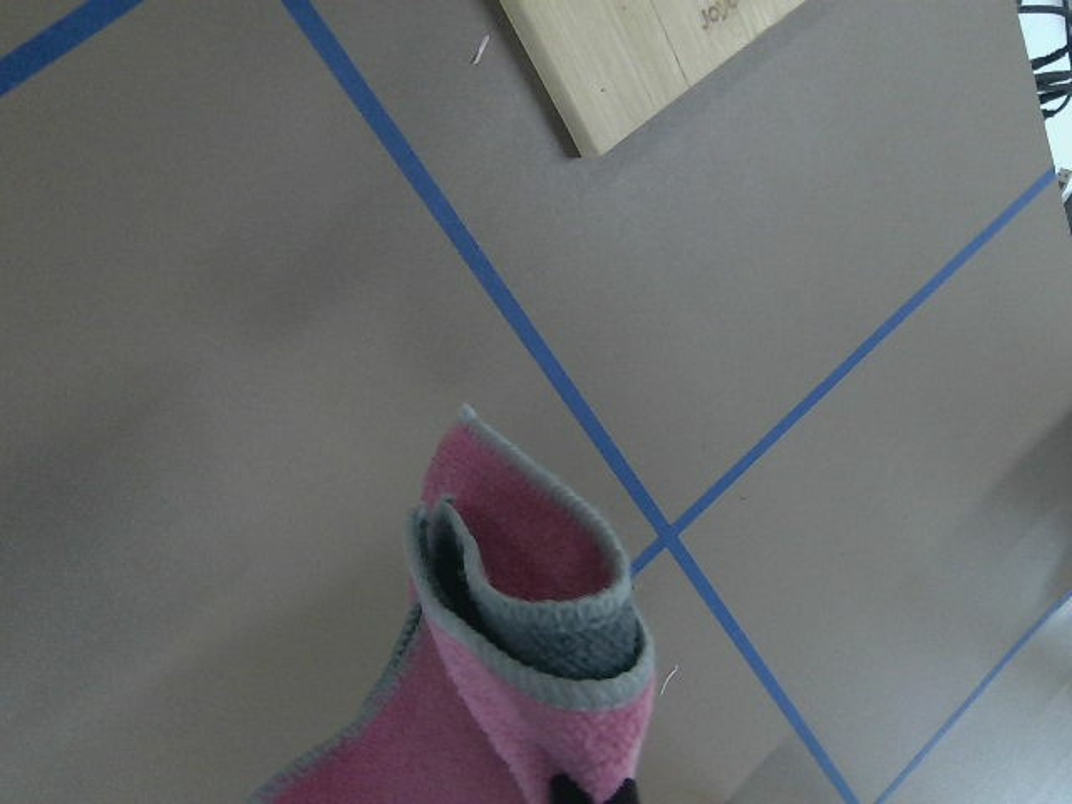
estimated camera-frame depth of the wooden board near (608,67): 37.7 cm
